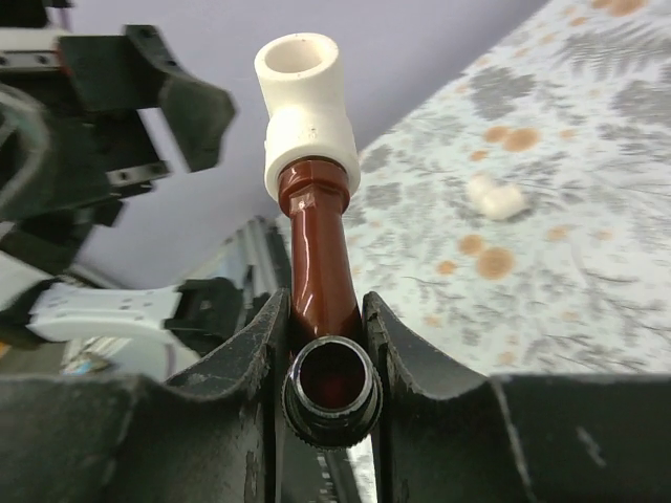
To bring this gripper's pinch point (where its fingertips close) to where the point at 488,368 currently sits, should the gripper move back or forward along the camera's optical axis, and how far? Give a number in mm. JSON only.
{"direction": "forward", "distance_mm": 234}

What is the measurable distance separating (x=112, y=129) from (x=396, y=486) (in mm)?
260

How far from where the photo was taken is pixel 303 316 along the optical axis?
11.8cm

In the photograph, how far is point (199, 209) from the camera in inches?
29.86

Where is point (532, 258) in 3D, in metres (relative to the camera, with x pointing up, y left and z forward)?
(-0.005, -0.203, 0.418)

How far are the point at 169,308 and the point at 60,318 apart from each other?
14.2 centimetres

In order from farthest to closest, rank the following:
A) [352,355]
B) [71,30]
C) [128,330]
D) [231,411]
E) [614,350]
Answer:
[71,30]
[128,330]
[614,350]
[352,355]
[231,411]

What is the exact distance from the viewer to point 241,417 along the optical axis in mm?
56

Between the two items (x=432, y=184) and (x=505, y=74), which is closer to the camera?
(x=432, y=184)

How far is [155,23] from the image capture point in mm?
567

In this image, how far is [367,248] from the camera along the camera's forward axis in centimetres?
56.8

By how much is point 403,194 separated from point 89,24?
484 mm

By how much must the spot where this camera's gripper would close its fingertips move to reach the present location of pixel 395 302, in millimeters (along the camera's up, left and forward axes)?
(-41, -76, 340)

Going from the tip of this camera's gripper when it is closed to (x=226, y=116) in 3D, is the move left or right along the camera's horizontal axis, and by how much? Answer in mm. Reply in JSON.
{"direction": "left", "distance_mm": 53}

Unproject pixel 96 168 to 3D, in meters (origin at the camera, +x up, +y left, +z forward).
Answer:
(0.049, 0.136, 0.235)

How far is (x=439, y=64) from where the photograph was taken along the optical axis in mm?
718

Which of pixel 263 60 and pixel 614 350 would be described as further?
pixel 614 350

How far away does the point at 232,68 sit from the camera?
0.630 m

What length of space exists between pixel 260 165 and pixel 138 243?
27.4 centimetres

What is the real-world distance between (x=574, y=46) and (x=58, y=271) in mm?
670

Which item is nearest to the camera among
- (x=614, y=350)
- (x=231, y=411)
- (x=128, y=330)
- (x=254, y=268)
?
(x=231, y=411)

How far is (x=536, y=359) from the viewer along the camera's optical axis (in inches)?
14.30

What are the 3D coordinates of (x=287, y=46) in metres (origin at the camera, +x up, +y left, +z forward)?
(0.084, 0.019, 0.166)

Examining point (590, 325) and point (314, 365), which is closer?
point (314, 365)

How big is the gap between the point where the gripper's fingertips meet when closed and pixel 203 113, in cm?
13.8

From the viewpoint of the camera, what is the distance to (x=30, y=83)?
23.9 centimetres

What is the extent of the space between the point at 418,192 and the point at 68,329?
48.4cm
